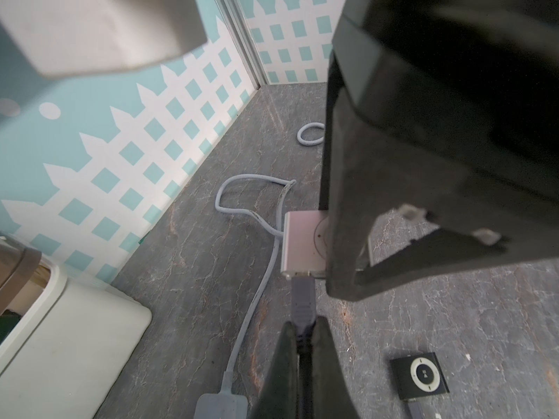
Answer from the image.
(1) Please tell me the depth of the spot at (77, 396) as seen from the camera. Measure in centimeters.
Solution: 27.5
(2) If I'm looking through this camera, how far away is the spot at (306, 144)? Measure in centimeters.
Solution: 42.1
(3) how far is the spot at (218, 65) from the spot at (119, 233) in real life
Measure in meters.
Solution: 0.398
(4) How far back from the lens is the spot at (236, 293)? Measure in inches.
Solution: 12.5
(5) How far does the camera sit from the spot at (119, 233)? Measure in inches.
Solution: 18.0
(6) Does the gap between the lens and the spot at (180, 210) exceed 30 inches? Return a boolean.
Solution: false
